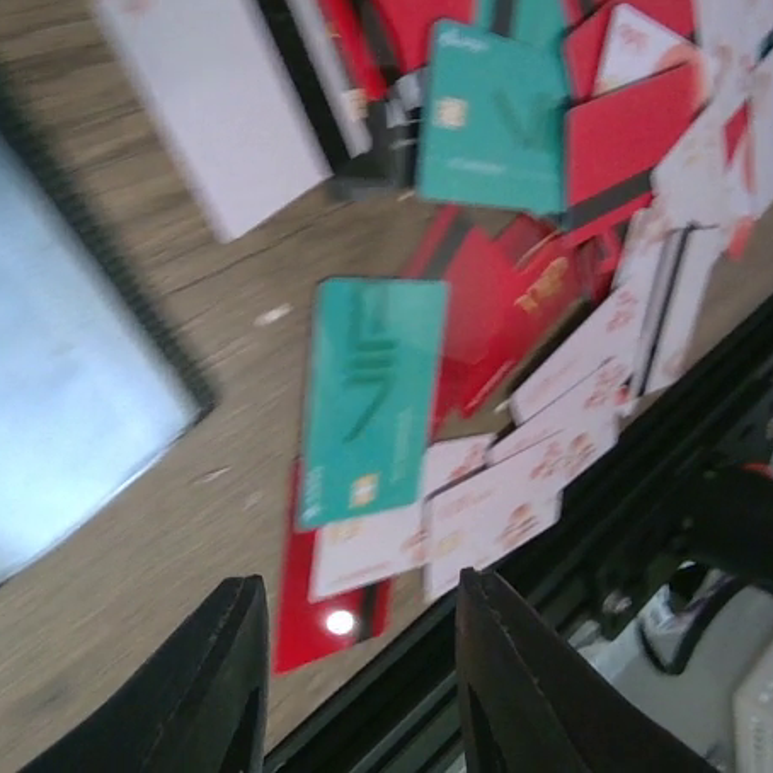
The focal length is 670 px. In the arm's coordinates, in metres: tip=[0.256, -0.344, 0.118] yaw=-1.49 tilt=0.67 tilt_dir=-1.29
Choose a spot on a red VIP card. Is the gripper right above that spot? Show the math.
Red VIP card: at (315, 629)
Spot straight below the gripper: (129, 418)
Gap right in the picture ~ 0.062 m
Gap up in the picture ~ -0.105 m
Picture right, in the arm's axes = (cos(yaw), sin(yaw)) = (cos(-1.49), sin(-1.49)) = (0.081, -0.997)
Picture up, in the arm's axes = (-sin(yaw), cos(yaw)) = (0.997, 0.081)
Move = gap right * picture right + gap up * picture up = 0.062 * (0.081, -0.997) + (-0.105) * (0.997, 0.081) = (-0.100, -0.070) m
New position = tip + move = (0.256, -0.344) + (-0.100, -0.070) = (0.156, -0.414) m
Distance to move = sqrt((-0.100)**2 + (-0.070)**2) = 0.122 m
Lined up (within 0.02 m)? 0.122 >= 0.02, so no
